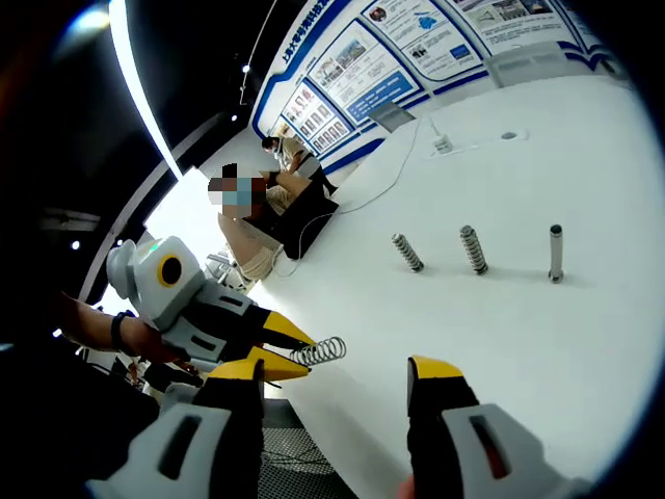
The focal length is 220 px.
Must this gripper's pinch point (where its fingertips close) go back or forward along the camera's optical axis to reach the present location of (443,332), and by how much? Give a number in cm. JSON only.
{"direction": "forward", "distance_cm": 5.3}

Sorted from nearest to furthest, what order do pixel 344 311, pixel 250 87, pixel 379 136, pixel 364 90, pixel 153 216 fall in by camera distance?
pixel 344 311 < pixel 364 90 < pixel 379 136 < pixel 250 87 < pixel 153 216

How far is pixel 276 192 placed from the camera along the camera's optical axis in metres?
0.876

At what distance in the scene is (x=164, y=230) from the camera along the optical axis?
11.070 feet

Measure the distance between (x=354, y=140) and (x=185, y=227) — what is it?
3548mm

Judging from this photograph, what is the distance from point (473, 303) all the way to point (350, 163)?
3491mm

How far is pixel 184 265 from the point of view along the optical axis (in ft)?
0.504

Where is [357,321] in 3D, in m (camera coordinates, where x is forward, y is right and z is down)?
(0.270, 0.027, 0.082)

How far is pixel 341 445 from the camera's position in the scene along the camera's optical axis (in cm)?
15.2

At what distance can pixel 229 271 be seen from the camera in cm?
378.7

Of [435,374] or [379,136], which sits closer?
[435,374]

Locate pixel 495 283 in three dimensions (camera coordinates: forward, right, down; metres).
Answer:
(0.169, 0.151, 0.024)

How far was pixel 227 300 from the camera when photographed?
183 mm

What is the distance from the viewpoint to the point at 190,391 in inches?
7.21

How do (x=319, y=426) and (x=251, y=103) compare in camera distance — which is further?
(x=251, y=103)

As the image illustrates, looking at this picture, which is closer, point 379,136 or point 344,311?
point 344,311

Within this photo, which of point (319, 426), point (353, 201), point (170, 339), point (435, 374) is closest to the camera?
point (435, 374)

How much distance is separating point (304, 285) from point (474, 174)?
39.3 cm

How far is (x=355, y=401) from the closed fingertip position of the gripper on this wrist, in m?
0.103

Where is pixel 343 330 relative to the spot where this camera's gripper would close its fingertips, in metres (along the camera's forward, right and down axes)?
(0.153, 0.004, 0.034)

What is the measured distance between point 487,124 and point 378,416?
0.636m

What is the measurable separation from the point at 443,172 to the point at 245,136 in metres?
5.031

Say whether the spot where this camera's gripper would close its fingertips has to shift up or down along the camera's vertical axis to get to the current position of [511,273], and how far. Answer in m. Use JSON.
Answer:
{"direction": "up", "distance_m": 0.046}

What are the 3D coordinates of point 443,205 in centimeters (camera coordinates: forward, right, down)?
(31.1, 16.8, -8.3)

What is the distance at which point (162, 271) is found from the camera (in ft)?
0.425

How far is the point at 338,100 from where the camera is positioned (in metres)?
2.330

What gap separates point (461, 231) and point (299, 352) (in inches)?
6.88
